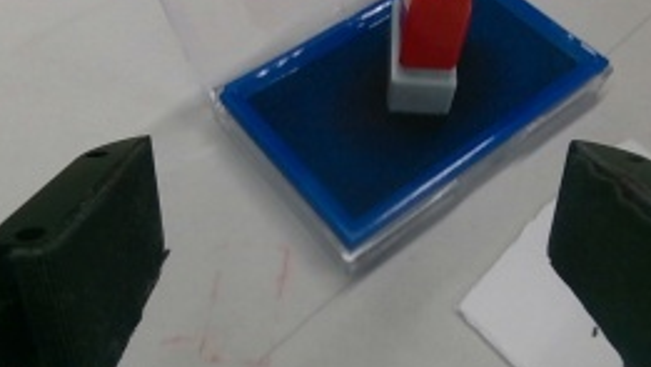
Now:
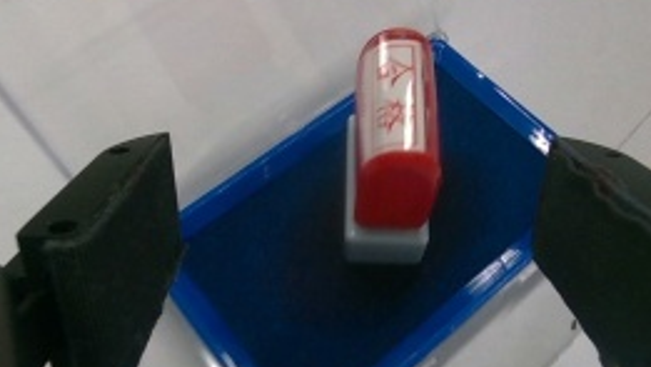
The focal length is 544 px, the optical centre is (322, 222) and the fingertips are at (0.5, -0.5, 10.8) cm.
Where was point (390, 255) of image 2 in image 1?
[425, 102]
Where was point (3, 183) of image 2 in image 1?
[103, 59]
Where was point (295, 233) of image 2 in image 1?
[346, 88]
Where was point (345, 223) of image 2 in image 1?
[390, 69]
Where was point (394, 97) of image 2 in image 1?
out of view
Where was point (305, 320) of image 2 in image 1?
[356, 148]
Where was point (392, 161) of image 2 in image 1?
out of view
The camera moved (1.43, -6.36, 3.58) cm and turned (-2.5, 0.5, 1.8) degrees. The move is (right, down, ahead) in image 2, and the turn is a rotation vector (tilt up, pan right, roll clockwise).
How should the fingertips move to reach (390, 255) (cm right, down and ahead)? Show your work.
In image 1: (425, 102)
Lens distortion: small
Without the rotation = (425, 102) rotated by (2.5, -0.5, -1.8) degrees = (417, 74)
Disparity in y = 74 − 255 = -181 px
Pixels from centre = 74 − 222 = -148 px
Depth = (focal length × move down − pixels from centre × move ahead) ÷ disparity = (544 × (-6.36) − (-148) × 3.58) ÷ (-181) = (-3459.84 − (-529.84)) ÷ (-181) = -2930 ÷ (-181) = 16.2 cm
Right of the camera = (x − centre x) × depth ÷ focal length = (390 − 322) × 16.2 ÷ 544 = 2.0 cm
Down from the camera = (y − centre y) × depth ÷ focal length = (255 − 222) × 16.2 ÷ 544 = 1.0 cm
From the fingertips = (right, down, depth) − fingertips = (2.0, 1.0, 16.2) − (0.5, -0.5, 10.8) = (1.5, 1.5, 5.4) cm
Would closing now pinch that exact spot? no
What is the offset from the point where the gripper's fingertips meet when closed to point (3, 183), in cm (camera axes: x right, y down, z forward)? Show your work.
In image 1: (103, 59)
Lens distortion: small
Without the rotation = (103, 59) rotated by (2.5, -0.5, -1.8) degrees = (89, 39)
Disparity in y = 39 − 183 = -144 px
Pixels from centre = 39 − 222 = -183 px
Depth = (focal length × move down − pixels from centre × move ahead) ÷ disparity = (544 × (-6.36) − (-183) × 3.58) ÷ (-144) = (-3459.84 − (-655.14)) ÷ (-144) = -2804.7 ÷ (-144) = 19.5 cm
Right of the camera = (x − centre x) × depth ÷ focal length = (3 − 322) × 19.5 ÷ 544 = -11.4 cm
Down from the camera = (y − centre y) × depth ÷ focal length = (183 − 222) × 19.5 ÷ 544 = -1.4 cm
From the fingertips = (right, down, depth) − fingertips = (-11.4, -1.4, 19.5) − (0.5, -0.5, 10.8) = (-11.9, -0.9, 8.7) cm
Would closing now pinch that exact spot? no
